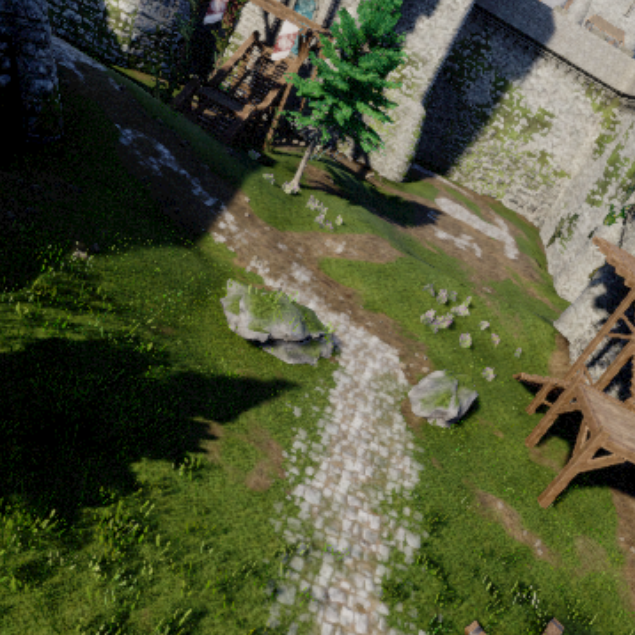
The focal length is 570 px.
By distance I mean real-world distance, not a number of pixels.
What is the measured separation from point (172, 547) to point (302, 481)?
370cm

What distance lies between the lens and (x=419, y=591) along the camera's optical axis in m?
12.7

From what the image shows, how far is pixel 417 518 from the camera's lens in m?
14.5

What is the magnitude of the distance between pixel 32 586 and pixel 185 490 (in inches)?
132

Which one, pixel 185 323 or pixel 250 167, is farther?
pixel 250 167

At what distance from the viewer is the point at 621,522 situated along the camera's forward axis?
17.5 metres

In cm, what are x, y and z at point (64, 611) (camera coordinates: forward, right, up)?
(975, -403, -477)

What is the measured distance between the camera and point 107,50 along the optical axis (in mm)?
37941

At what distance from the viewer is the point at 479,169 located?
50.3 meters

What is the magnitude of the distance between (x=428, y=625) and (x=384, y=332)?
12.3 meters

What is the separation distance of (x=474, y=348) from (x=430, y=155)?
99.9 feet

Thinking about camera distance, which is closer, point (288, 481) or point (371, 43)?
point (288, 481)

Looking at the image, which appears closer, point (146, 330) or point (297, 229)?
point (146, 330)

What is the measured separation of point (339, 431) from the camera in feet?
53.8

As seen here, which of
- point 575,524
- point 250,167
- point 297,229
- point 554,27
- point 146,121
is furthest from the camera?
point 554,27

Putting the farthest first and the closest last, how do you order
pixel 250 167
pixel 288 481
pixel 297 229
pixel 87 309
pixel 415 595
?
pixel 250 167, pixel 297 229, pixel 87 309, pixel 288 481, pixel 415 595

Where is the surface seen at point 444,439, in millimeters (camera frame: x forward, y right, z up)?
(18149, 4190, -3992)

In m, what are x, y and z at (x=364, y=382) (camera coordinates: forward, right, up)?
(19.12, 1.65, -2.20)

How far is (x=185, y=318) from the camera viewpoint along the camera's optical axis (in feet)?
57.9

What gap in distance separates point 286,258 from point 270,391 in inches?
345

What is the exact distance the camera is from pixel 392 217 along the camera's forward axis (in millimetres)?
35992

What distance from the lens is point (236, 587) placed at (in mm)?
11165

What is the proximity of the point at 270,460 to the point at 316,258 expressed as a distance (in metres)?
12.7
